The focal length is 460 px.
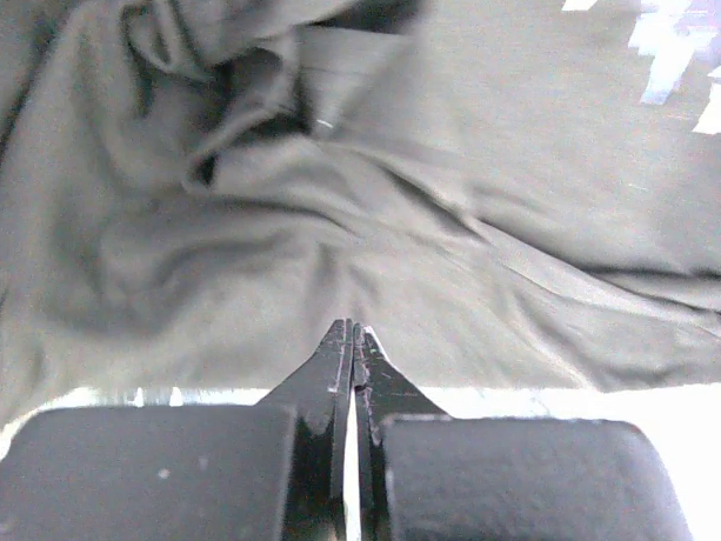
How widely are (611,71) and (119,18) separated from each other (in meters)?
0.215

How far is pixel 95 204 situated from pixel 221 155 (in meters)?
0.048

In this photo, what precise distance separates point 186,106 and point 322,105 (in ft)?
0.162

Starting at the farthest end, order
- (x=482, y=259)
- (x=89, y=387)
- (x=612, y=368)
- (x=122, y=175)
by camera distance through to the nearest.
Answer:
(x=612, y=368) > (x=482, y=259) > (x=89, y=387) > (x=122, y=175)

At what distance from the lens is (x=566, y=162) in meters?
0.238

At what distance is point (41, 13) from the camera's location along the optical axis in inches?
5.01

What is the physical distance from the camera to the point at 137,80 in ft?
0.472

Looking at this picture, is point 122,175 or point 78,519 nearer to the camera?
point 78,519

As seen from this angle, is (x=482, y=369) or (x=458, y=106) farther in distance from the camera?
(x=482, y=369)

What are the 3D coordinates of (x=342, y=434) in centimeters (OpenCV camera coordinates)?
(-0.3, 2.7, 7.4)

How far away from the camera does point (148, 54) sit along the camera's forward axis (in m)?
0.141

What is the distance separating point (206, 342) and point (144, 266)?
4.4cm

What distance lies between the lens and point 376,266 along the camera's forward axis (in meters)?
0.217

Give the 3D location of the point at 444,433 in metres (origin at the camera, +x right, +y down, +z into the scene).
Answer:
(0.006, 0.012, 0.034)

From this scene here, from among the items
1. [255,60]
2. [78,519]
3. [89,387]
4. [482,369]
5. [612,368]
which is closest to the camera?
[78,519]

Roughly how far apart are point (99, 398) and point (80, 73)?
4.97 inches

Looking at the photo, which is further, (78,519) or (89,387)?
(89,387)

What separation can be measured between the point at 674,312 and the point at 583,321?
0.310 feet

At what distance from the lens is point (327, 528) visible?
0.222 ft

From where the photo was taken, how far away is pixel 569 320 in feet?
0.991

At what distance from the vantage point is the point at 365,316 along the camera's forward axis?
0.747 ft

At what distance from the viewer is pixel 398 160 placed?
15.6 cm

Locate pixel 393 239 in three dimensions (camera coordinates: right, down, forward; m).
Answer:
(0.015, -0.014, 0.213)
